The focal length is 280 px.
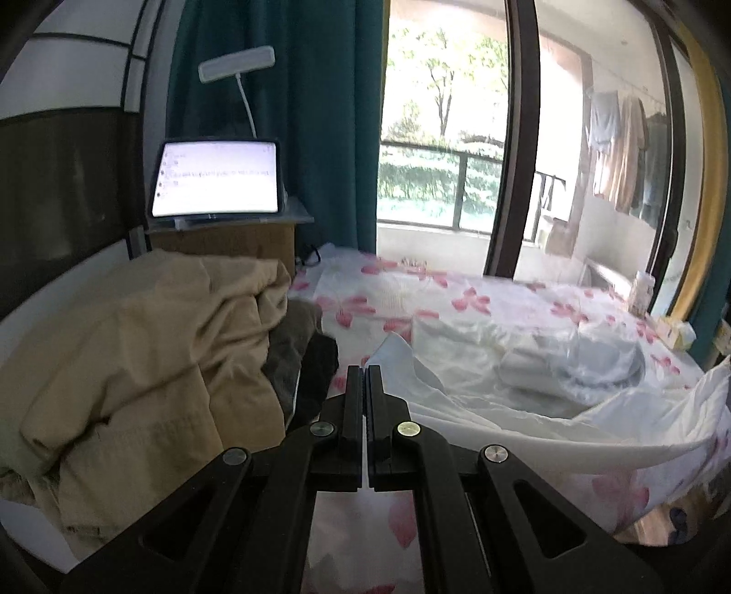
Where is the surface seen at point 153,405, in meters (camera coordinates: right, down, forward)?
(-0.112, 0.057, 0.114)

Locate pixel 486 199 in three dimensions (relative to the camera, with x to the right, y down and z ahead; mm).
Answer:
(830, -666, 1658)

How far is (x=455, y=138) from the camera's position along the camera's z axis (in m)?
1.45

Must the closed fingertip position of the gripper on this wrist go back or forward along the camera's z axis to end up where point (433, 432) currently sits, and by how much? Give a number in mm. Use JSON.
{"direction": "back", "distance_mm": 54}

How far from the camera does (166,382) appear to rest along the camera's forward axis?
13.1cm

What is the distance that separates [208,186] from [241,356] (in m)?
0.36

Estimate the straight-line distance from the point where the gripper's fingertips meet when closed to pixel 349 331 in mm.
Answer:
277

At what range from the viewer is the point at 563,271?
6.545ft

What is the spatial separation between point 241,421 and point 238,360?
0.164 feet

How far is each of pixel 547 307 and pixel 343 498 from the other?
1.821 ft

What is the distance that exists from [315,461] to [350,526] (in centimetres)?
16.3

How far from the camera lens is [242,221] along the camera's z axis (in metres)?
0.41

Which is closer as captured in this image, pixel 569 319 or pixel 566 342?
pixel 566 342

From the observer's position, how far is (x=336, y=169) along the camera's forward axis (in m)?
0.51

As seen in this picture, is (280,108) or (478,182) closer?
(280,108)

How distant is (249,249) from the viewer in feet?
1.47

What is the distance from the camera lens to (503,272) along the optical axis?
709 mm

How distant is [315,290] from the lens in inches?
18.50

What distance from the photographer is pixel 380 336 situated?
15.85 inches

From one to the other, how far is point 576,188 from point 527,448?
242.5cm

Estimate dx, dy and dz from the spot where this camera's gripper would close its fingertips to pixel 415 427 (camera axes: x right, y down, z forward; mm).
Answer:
(17, 4, -52)

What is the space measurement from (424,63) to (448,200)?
0.94m

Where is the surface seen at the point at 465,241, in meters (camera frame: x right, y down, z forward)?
(0.711, -0.401, 1.819)

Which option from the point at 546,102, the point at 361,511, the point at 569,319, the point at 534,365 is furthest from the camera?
the point at 546,102

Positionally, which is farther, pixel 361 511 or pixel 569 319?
pixel 569 319

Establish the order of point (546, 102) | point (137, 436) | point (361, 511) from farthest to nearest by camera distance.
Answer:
point (546, 102) → point (361, 511) → point (137, 436)

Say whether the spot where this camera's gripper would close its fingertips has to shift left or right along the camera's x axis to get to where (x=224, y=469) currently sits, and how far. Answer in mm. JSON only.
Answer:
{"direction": "left", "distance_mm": 36}
